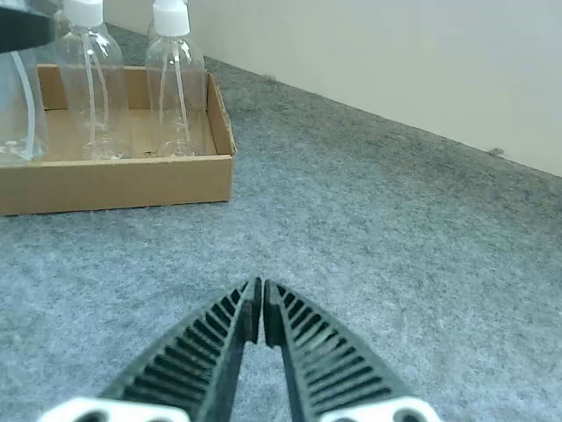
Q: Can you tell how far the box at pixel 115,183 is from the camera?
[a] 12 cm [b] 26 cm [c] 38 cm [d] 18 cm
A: b
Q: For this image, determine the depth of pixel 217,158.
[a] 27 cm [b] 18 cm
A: a
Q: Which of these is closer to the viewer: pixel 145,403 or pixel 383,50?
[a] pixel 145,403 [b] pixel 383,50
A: a
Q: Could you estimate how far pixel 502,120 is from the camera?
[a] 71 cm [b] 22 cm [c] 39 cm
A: c
